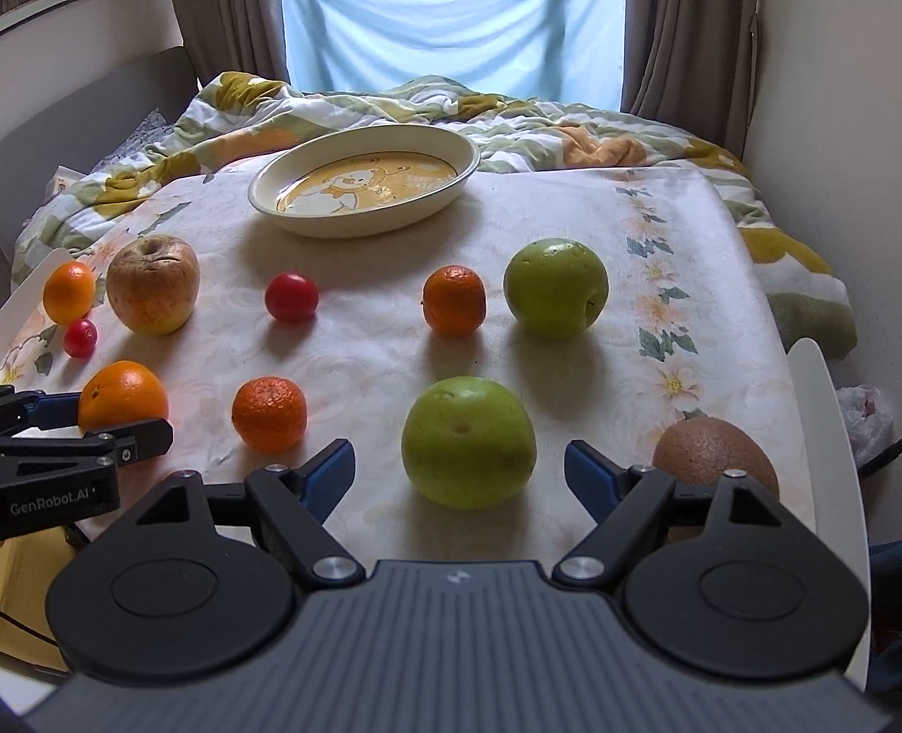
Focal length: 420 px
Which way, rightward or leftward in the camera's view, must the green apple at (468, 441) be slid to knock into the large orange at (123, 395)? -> leftward
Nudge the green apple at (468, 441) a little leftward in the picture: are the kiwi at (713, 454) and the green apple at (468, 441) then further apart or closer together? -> further apart
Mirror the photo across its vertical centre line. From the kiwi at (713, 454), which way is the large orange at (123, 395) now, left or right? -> right
